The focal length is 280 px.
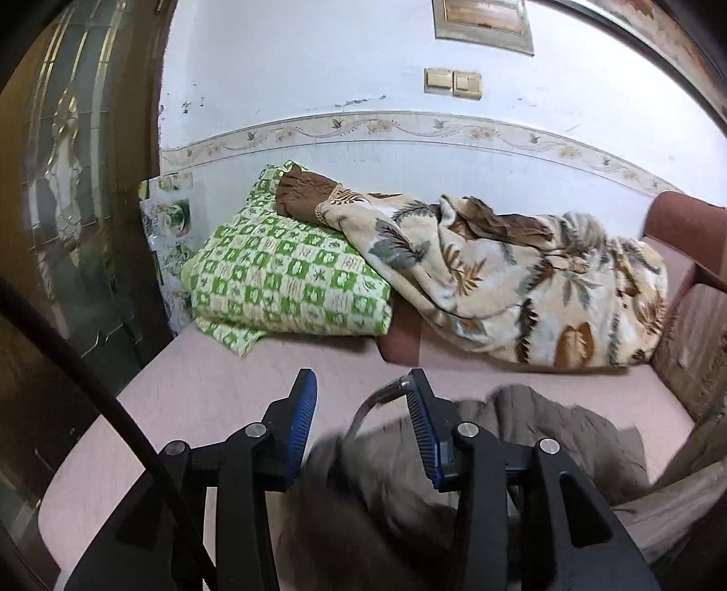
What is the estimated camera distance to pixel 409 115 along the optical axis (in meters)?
0.67

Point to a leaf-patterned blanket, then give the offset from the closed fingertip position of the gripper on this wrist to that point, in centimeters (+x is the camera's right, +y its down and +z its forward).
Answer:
(523, 282), offset (35.2, -8.3, 41.3)

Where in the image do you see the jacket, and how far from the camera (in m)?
[572, 433], 0.271 m

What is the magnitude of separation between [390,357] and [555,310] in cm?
40.3

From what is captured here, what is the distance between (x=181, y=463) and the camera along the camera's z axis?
0.06 metres

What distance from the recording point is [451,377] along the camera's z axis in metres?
0.58

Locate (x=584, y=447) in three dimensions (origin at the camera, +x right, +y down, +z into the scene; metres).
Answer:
(0.298, 0.192, 0.252)

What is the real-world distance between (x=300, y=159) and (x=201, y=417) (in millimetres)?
748

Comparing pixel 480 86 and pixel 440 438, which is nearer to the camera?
pixel 440 438

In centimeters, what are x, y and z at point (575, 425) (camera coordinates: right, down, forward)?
(29.8, 16.9, 28.2)

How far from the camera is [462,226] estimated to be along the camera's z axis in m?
0.66

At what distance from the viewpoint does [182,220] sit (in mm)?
748

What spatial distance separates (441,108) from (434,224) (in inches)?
14.89

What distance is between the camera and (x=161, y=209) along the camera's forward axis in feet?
2.23

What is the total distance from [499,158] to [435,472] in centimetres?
85.9

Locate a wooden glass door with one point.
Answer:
(68, 205)

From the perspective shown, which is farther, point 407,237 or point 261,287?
point 407,237

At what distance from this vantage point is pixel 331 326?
1.786 feet

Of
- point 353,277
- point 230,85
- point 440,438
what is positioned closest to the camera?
point 440,438

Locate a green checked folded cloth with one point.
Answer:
[282, 277]

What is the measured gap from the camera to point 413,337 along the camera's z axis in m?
0.60
